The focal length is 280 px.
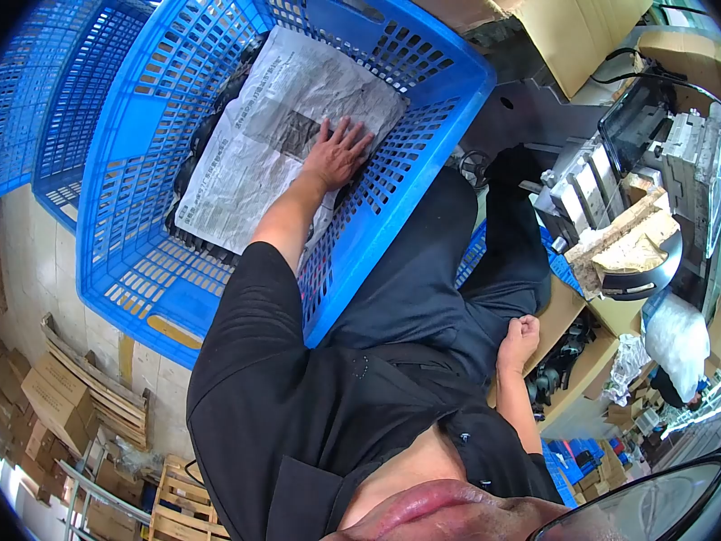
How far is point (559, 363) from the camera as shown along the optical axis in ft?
2.258

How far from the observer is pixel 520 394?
1.375 ft

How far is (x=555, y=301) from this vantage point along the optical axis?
1.757 feet

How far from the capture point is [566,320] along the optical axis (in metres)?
0.500

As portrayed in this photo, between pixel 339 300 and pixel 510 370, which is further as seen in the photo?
pixel 510 370

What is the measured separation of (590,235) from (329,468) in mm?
323

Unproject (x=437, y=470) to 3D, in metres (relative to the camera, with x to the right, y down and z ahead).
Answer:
(0.066, 0.176, 0.191)

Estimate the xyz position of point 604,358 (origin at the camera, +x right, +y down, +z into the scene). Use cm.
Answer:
(79.9, 28.8, 61.0)

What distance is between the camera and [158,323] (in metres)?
1.061

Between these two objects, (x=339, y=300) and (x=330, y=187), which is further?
(x=330, y=187)

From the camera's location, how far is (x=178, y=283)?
0.538 meters

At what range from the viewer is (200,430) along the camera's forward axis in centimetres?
16.1

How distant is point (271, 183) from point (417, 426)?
56.3cm

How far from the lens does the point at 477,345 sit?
18.46 inches

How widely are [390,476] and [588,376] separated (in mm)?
897

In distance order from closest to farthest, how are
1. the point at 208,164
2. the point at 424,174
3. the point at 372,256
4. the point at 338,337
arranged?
the point at 424,174 < the point at 372,256 < the point at 338,337 < the point at 208,164

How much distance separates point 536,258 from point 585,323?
35.4 centimetres

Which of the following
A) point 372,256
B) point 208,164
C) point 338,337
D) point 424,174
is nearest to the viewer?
point 424,174

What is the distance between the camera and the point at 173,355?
39.8 cm

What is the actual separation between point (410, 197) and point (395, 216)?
0.031 metres

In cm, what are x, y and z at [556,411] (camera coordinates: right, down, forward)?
(67.5, 49.0, 69.4)

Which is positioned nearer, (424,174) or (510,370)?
(424,174)

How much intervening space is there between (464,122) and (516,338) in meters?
0.386
